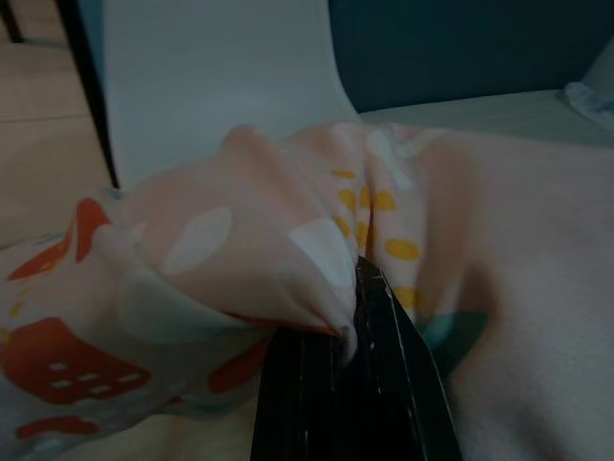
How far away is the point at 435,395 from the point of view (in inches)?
2.58

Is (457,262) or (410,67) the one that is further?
(410,67)

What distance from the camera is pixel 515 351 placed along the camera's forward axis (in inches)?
2.93

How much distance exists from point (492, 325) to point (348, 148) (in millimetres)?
72

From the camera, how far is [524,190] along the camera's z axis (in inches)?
4.59

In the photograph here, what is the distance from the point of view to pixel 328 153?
0.423 feet

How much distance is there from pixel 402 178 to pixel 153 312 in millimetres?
88

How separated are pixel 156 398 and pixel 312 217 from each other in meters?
0.069

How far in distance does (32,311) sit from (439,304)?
0.104 m

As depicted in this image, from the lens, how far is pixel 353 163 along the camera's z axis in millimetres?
127

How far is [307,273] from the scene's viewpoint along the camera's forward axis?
7.1 cm

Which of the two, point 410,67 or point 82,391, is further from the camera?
point 410,67

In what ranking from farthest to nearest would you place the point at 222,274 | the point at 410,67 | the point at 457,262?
the point at 410,67 > the point at 457,262 > the point at 222,274

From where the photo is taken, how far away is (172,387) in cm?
10.3

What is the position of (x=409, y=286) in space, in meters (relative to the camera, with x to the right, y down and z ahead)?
(0.025, 0.014, 0.100)

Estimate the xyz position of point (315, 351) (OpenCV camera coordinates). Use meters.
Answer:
(0.001, 0.021, 0.069)

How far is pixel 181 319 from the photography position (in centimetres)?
7.7

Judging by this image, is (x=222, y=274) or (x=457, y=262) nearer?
(x=222, y=274)

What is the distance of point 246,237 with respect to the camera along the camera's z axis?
7.7 centimetres

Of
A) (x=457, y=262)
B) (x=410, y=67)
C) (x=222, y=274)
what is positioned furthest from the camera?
(x=410, y=67)

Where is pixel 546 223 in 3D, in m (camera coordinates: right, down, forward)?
(0.062, -0.002, 0.103)

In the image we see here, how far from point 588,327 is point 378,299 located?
1.69 inches

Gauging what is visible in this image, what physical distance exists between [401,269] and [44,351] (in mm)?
92
